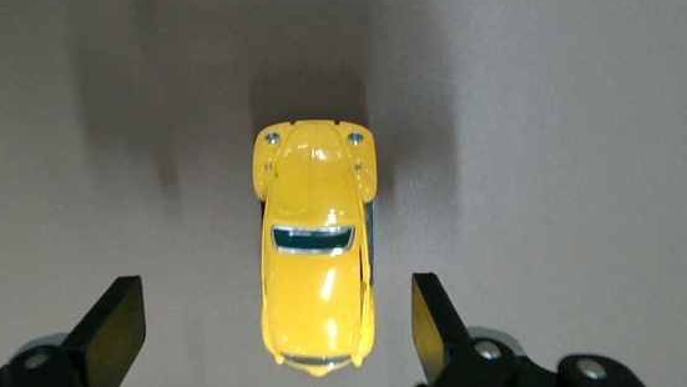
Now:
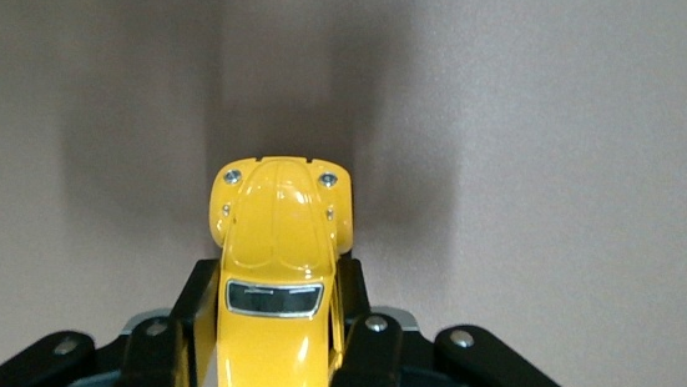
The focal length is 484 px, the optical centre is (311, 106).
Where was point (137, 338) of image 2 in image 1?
on the gripper
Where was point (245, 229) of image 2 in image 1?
moved
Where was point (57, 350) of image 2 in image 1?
on the gripper
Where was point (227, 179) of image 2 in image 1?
moved
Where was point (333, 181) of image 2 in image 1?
moved
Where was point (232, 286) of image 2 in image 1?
moved
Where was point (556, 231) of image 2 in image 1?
out of view
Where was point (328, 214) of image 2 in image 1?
moved
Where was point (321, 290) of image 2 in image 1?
moved
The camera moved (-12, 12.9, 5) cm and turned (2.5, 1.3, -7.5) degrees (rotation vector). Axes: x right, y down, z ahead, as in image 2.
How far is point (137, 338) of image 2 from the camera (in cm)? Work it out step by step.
In image 1: it moves with the camera, so can't triangulate
Depth by eye ≈ 11.2 cm
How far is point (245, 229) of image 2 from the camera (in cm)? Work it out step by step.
In image 1: it moved, so can't triangulate
Depth by eye ≈ 13.6 cm
